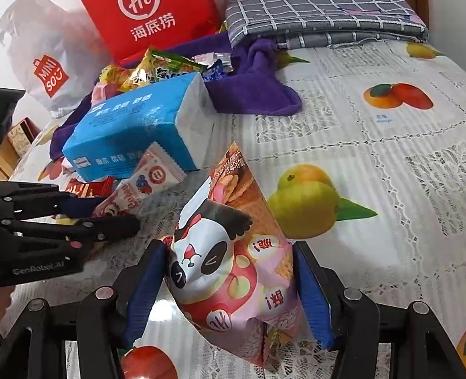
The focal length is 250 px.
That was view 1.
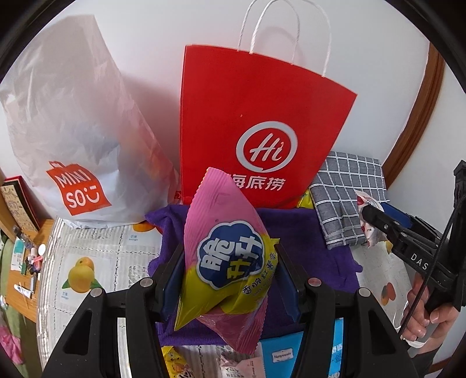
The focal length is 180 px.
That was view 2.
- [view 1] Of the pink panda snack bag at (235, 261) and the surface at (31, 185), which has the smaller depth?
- the pink panda snack bag at (235, 261)
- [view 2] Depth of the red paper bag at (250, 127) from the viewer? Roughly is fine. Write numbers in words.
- one hundred ninety-five millimetres
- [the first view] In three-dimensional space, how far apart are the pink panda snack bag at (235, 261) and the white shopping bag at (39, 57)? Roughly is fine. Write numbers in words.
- five hundred seventy-three millimetres
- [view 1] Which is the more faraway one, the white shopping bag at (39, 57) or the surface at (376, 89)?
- the white shopping bag at (39, 57)
